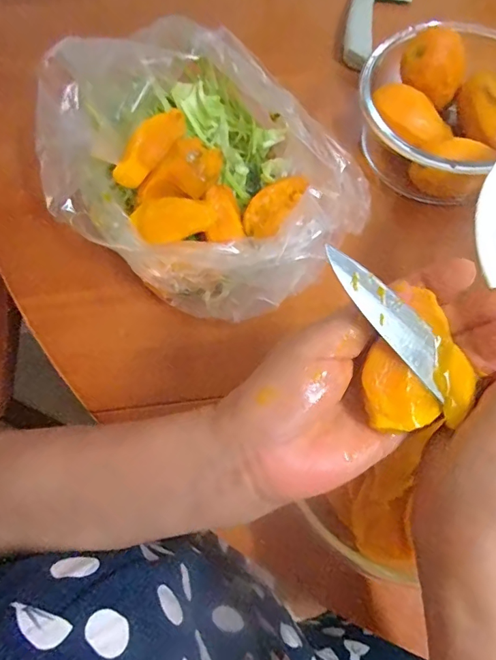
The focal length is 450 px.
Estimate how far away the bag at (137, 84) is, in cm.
37.3
